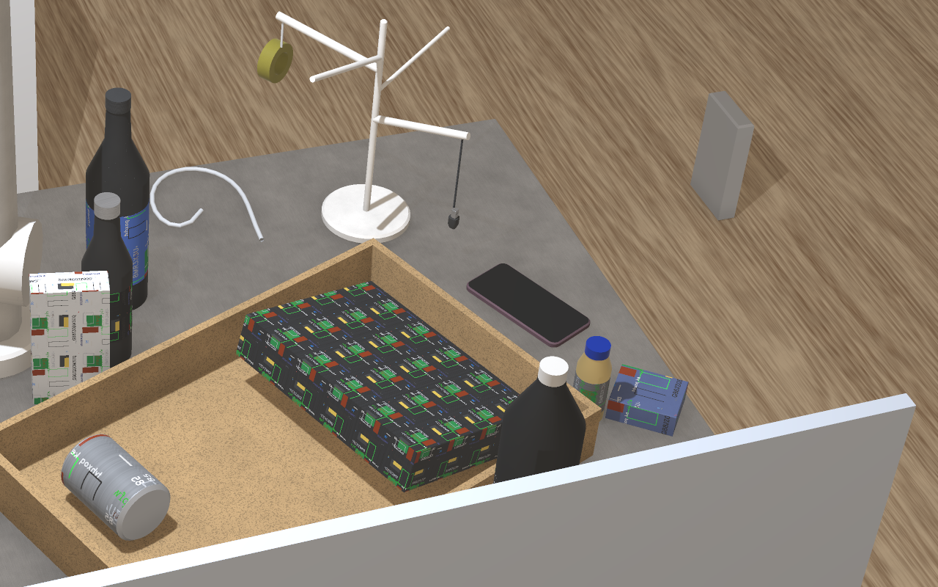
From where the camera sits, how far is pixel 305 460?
2.642m

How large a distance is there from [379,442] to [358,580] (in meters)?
0.407

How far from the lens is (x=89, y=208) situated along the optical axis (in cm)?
273.2

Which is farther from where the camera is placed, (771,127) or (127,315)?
(771,127)

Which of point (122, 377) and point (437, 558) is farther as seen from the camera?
point (122, 377)

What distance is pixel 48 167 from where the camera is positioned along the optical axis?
173.09 inches

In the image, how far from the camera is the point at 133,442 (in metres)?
2.636

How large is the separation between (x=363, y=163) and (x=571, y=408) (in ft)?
2.749

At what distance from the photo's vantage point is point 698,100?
4.809m

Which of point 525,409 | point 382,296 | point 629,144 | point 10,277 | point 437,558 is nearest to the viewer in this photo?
point 437,558

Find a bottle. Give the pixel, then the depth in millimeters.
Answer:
(594, 371), 2693 millimeters

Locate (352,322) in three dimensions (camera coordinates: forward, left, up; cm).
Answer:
(272.4, 14.0, -3.5)

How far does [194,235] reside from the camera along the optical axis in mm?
2947

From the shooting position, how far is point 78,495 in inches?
99.13

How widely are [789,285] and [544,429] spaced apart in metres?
2.071

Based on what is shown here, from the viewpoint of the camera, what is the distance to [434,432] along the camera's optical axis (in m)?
2.566

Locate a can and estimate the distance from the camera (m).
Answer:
(115, 487), 2.480 m

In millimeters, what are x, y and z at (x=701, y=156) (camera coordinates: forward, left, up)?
(4499, -461, 271)

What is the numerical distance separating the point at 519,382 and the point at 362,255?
0.893 feet
